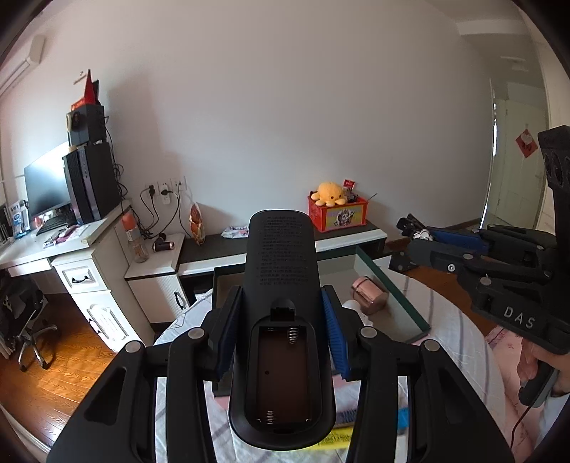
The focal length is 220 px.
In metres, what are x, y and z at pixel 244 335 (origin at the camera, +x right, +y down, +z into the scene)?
(-0.016, 0.047, 0.093)

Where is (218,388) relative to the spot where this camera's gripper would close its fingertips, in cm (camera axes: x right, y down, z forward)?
(-6.5, 12.7, 5.2)

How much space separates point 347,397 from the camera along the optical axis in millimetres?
208

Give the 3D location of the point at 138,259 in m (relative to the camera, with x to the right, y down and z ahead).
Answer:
(-0.749, 0.134, 0.982)

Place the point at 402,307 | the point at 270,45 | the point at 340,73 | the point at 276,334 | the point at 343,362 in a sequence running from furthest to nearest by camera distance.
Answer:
the point at 340,73
the point at 270,45
the point at 402,307
the point at 276,334
the point at 343,362

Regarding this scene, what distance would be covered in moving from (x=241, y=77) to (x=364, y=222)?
114.8 centimetres

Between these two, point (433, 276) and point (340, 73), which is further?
point (433, 276)

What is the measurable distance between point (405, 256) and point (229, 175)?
1512mm

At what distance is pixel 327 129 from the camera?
123.1 centimetres

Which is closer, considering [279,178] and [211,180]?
[211,180]

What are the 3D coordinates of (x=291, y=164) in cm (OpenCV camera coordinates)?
(7.1, -42.0, 127.6)

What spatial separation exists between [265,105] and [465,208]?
2516mm

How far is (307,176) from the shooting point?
1.334m

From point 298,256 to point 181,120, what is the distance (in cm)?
121.3

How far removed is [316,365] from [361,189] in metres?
1.554

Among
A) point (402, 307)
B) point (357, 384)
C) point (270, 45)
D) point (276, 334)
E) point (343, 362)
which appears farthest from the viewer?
point (270, 45)

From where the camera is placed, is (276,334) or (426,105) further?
(426,105)

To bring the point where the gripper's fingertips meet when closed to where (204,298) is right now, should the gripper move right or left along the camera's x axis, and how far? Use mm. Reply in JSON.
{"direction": "left", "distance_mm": 143}

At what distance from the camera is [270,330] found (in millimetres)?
89

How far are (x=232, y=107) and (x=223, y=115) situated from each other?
0.213 ft

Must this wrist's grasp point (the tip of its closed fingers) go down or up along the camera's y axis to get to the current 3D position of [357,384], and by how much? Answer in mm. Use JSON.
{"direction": "down", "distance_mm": 160}

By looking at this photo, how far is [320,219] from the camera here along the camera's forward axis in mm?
1260

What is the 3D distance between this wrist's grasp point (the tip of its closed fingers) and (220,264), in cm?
95.3

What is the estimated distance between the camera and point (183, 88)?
923mm

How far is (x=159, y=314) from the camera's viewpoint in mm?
1041

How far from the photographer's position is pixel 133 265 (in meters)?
0.966

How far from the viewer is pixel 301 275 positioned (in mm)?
119
